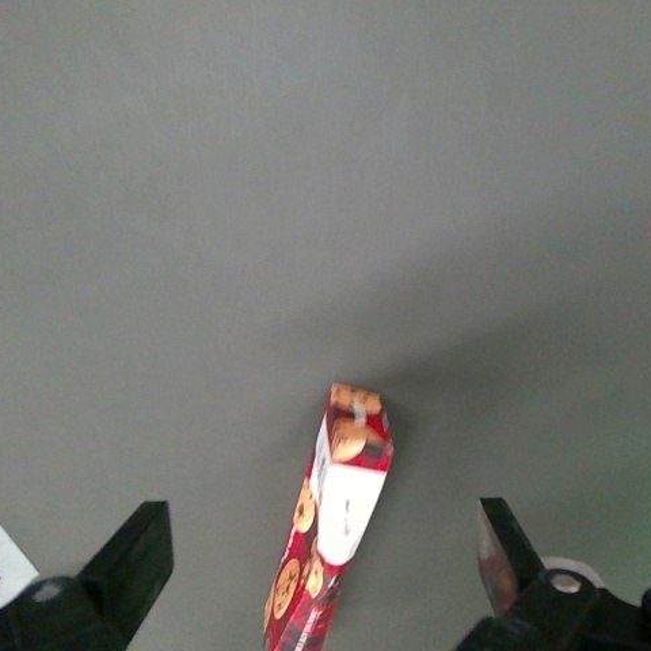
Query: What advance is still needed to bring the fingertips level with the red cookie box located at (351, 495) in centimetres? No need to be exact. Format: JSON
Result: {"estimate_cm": 19}
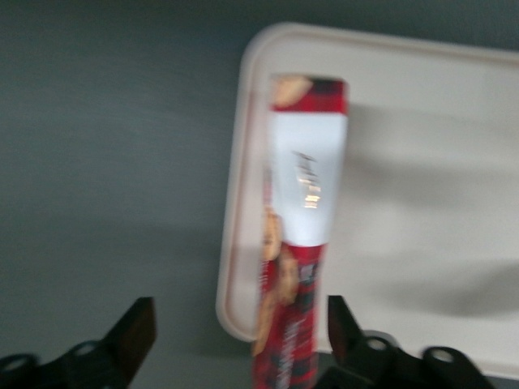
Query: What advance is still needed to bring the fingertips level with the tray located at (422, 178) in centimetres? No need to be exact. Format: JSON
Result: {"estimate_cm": 11}
